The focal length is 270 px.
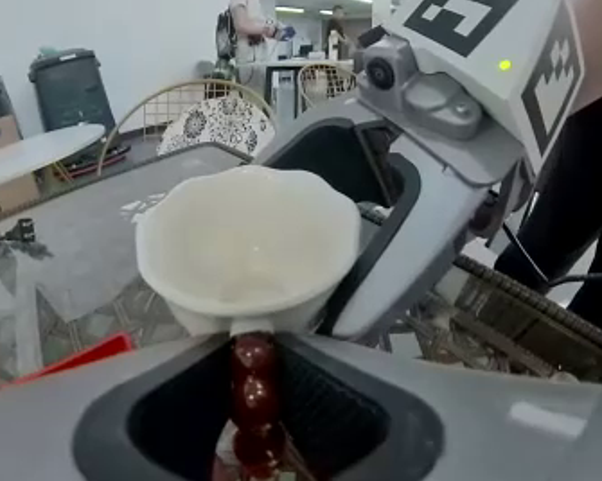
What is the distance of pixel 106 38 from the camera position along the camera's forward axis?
5.767ft

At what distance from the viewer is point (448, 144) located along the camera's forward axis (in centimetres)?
10.9

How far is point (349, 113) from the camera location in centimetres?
15.2

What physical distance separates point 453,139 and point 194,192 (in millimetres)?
121

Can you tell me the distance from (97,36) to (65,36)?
321 millimetres

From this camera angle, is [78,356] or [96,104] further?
[96,104]

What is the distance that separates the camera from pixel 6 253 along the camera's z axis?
0.202 m

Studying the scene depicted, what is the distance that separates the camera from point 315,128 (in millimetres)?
160

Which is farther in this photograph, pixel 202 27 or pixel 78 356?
pixel 202 27

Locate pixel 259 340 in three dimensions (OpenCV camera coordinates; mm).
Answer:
(-15, 38, 101)

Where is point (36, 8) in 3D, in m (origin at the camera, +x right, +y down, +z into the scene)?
(-2.263, -2.021, 1.139)

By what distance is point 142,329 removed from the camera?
6.88 inches

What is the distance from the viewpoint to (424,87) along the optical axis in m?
0.112

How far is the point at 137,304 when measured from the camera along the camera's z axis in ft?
0.625

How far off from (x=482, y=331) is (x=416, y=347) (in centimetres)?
5.7

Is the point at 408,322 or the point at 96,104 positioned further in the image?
the point at 96,104

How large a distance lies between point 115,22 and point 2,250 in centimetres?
300.7

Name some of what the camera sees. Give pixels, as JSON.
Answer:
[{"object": "cup", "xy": [248, 250]}]
